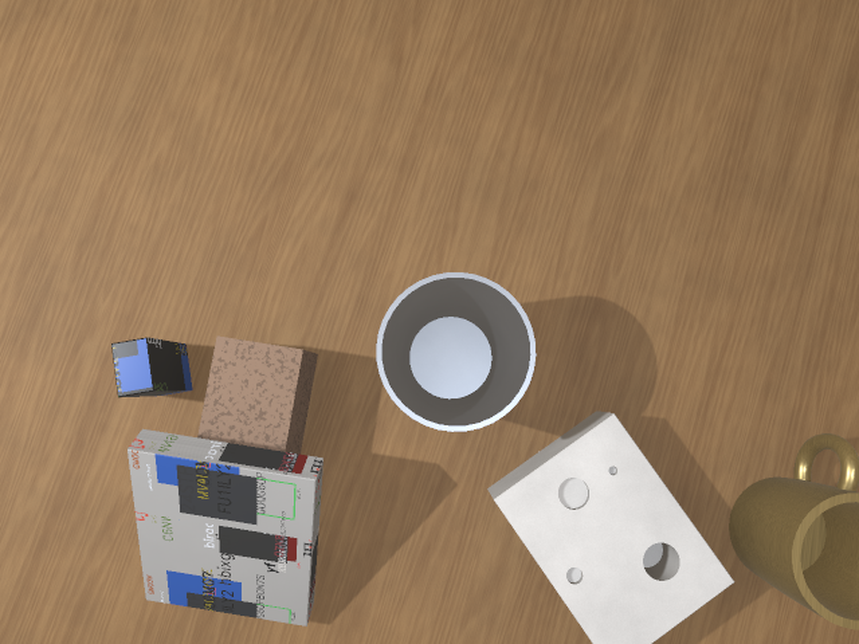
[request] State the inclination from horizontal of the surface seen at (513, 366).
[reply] roughly 81°
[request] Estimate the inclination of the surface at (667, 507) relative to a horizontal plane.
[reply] roughly 0°
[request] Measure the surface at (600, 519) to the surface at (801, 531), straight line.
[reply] roughly 109 millimetres
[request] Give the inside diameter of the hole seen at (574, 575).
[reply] roughly 10 millimetres
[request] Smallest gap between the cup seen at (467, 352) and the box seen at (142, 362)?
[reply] roughly 137 millimetres
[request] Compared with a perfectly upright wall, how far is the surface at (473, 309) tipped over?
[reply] roughly 9°
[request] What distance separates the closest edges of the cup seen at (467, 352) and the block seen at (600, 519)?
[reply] roughly 49 millimetres
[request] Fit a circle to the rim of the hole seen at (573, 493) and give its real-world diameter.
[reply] roughly 19 millimetres
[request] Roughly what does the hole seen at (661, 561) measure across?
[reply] roughly 23 millimetres
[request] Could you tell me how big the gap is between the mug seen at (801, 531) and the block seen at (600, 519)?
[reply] roughly 20 millimetres
